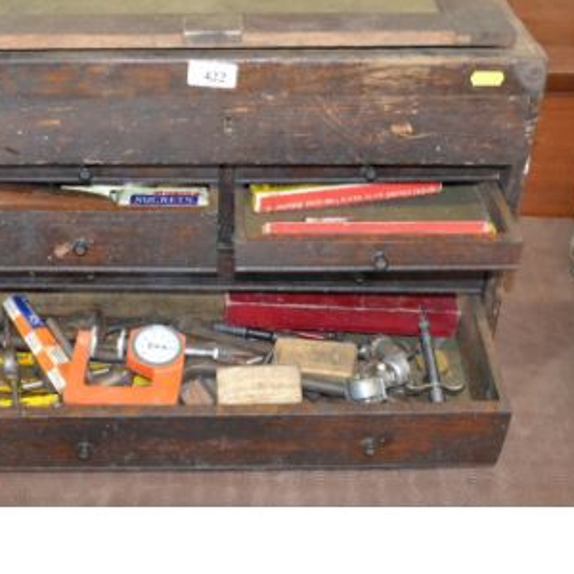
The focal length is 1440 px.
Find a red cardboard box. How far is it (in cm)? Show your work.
Position in the image: (343, 312)
Edge pixels: (226, 310), (458, 314)
Size in the image = √((458 − 226)² + (314 − 310)²) = 232 px
Real size ≈ 19.1 cm
Depth = focal length × real size ÷ size in the image = 1440 × 19.1 ÷ 232 = 118.6 cm
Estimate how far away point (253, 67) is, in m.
1.023
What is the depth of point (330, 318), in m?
1.186
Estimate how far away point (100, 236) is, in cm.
108.9
